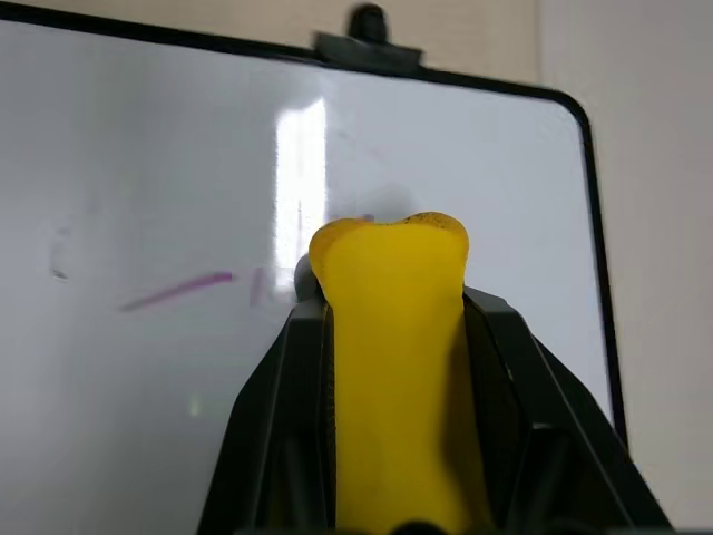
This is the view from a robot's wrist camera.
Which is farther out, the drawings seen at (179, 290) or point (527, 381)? Comparing how far the drawings seen at (179, 290) and point (527, 381) are from the camera, the farther is the drawings seen at (179, 290).
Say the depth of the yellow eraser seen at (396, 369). By my estimate, the yellow eraser seen at (396, 369) is 8.4 centimetres from the camera.
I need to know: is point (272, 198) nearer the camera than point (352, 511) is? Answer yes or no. No.
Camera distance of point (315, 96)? In camera coordinates, point (315, 96) has a depth of 11.1 centimetres.
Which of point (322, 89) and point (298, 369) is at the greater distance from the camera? Of point (322, 89) and point (298, 369), the one sitting further away is point (322, 89).
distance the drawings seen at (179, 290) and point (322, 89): The actual distance between the drawings seen at (179, 290) and point (322, 89) is close to 6.1 centimetres.
